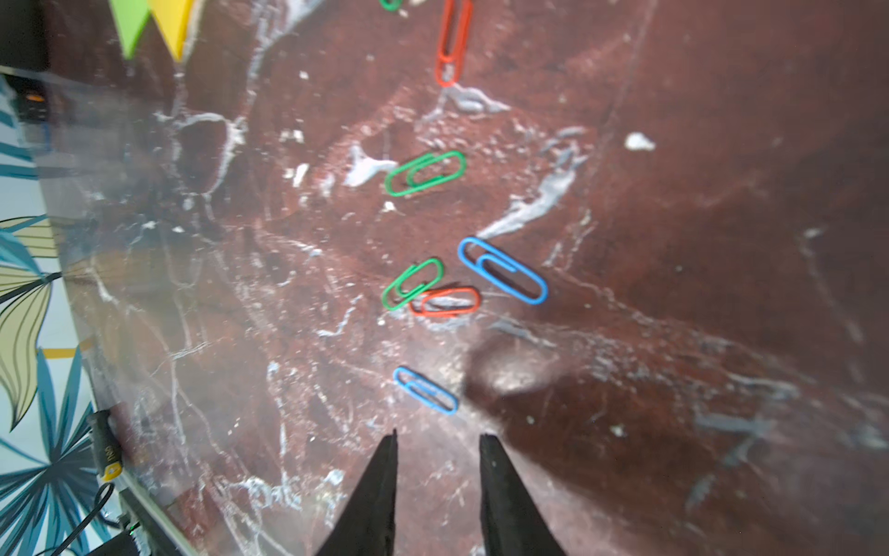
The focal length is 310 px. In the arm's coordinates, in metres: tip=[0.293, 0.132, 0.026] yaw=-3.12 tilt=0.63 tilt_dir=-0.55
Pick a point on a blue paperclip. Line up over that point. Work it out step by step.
Blue paperclip: at (425, 390)
Going straight down, the gripper lands at: (463, 422)
Error right in the image ≈ -0.016 m
Error up in the image ≈ 0.007 m
Image right, in the arm's axes = (cos(yaw), sin(yaw)) = (cos(-3.12), sin(-3.12)) = (-1.000, -0.022)
Image up, in the arm's axes = (-sin(yaw), cos(yaw)) = (0.022, -1.000)
Move = error right × image right + error up × image up = -0.016 × (-1.000, -0.022) + 0.007 × (0.022, -1.000) = (0.016, -0.007) m
Target = tip + move = (0.293, 0.132) + (0.016, -0.007) = (0.309, 0.125) m
Length of the move = √(0.016² + (-0.007)²) = 0.017 m
Lined up before moving (within 0.02 m)? 0.017 < 0.02, so yes
